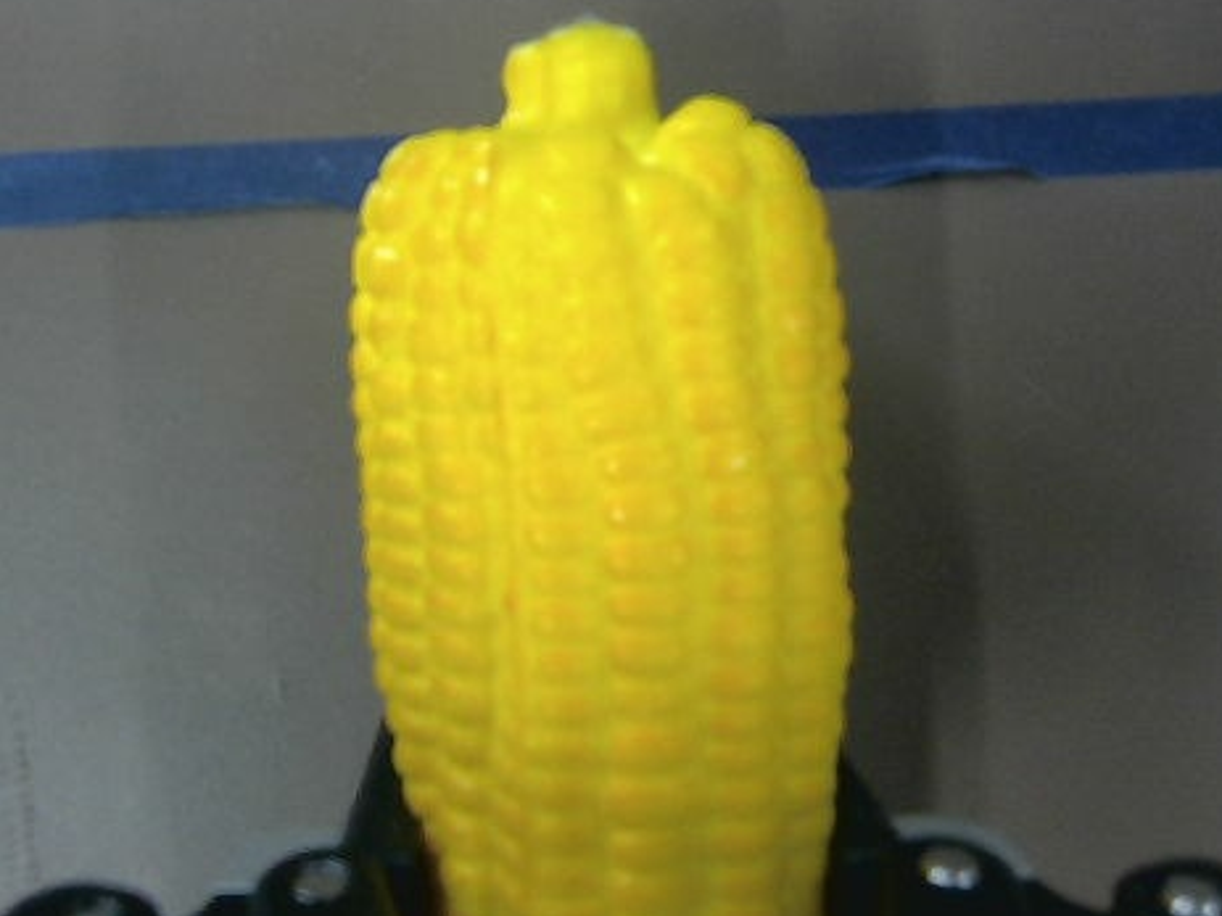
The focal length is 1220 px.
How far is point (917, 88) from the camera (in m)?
0.159
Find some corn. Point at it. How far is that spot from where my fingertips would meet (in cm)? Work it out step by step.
Where the fingertips would meet: pixel (597, 770), depth ≈ 16.0 cm
Corn: pixel (600, 318), depth ≈ 11.2 cm
Forward = object depth − fingertip depth = 11.2 − 16.0 = -4.8 cm
Right of the fingertips ≈ -0.3 cm
Down from the fingertips ≈ -5.9 cm
Distance = √(forward² + right² + down²) = √((-4.8)² + (-0.3)² + (-5.9)²) = 7.6 cm
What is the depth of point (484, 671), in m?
0.113
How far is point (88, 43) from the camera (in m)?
0.159
